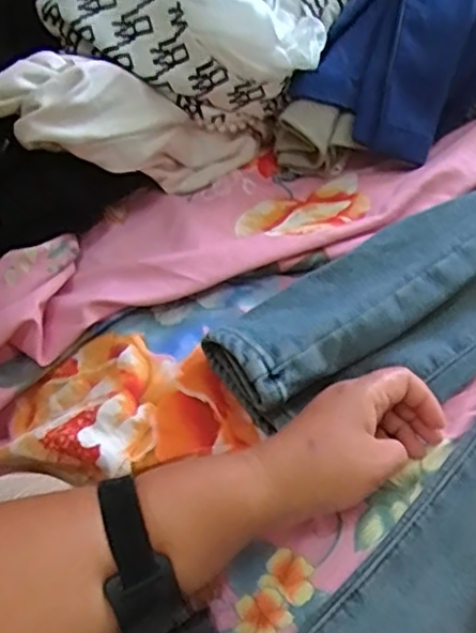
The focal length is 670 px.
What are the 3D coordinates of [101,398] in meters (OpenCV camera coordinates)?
(-0.098, 0.059, 0.485)

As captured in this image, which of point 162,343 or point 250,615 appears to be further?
point 162,343

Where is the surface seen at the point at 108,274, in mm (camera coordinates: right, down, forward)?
(-103, -34, 542)

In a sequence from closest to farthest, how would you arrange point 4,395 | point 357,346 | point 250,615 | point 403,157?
point 250,615, point 357,346, point 4,395, point 403,157

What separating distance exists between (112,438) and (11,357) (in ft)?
0.36

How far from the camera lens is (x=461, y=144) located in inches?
23.03

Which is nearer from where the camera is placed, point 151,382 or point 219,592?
point 219,592

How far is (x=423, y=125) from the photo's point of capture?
57.2 cm

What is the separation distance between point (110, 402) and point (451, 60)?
0.40m

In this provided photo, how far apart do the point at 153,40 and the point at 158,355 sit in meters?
0.25

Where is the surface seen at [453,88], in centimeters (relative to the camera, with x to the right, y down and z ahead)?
(18.7, -19.8, 57.3)

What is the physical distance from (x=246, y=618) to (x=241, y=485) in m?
0.11

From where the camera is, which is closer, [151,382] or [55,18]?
[151,382]

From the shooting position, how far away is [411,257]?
1.625 feet

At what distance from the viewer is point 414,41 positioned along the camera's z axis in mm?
562

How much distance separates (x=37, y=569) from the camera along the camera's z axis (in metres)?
0.34

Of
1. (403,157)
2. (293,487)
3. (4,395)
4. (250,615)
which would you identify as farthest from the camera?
(403,157)

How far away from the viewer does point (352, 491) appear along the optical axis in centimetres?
37.8

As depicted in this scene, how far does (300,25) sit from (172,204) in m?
0.19

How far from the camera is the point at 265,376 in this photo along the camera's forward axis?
1.432 ft

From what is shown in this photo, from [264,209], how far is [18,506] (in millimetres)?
325

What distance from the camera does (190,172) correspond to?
1.965 ft

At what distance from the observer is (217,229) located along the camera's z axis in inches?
22.17
